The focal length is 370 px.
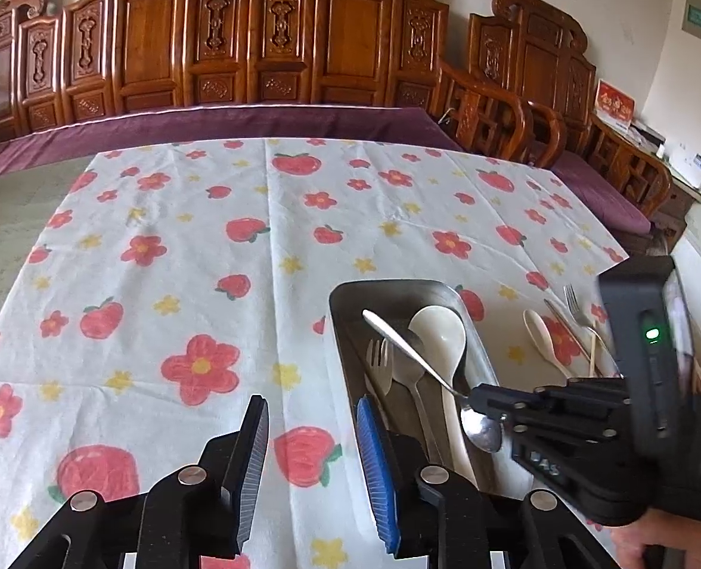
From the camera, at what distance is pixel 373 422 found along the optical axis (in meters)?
0.10

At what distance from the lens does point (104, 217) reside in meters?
0.42

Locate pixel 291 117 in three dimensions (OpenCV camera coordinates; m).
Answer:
(-0.171, -0.518, 1.035)

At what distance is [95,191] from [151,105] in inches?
32.40

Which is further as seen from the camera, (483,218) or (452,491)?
(483,218)

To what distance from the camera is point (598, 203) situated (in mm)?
966

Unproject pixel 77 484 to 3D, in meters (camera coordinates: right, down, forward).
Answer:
(-0.207, 0.151, 0.191)

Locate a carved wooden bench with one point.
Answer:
(256, 29)

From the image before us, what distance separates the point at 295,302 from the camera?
362 millimetres

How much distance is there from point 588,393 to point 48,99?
1.64 m

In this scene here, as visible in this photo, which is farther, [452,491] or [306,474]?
[306,474]

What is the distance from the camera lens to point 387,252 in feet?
1.45

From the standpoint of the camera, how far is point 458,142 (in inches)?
43.64

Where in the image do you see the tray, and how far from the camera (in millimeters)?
(345,297), 319 millimeters

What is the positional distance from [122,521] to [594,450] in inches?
7.09

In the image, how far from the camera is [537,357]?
362mm

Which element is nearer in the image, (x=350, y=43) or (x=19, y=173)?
(x=19, y=173)

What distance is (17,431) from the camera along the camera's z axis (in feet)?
0.66

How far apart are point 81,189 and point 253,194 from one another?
0.30 m
